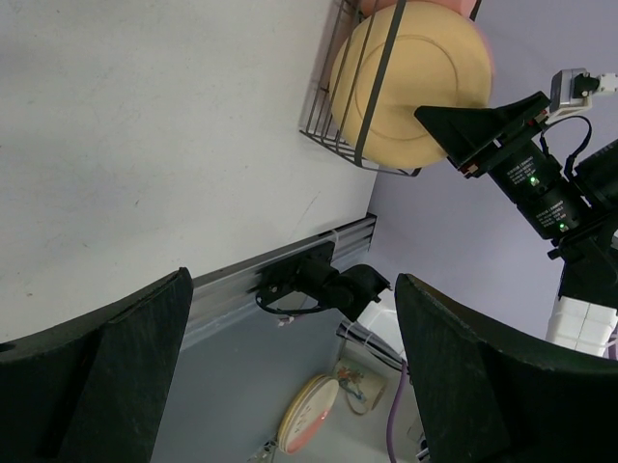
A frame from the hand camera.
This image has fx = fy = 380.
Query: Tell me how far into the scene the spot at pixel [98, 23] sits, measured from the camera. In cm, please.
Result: Estimated at 27.8 cm.
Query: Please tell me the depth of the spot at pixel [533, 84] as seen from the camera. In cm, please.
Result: Estimated at 64.9 cm.
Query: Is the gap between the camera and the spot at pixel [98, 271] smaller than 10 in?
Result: No
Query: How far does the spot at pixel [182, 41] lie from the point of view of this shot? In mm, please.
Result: I'd say 337 mm.
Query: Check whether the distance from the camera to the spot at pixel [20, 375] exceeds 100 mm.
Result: No
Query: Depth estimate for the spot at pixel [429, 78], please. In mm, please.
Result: The depth is 428 mm.
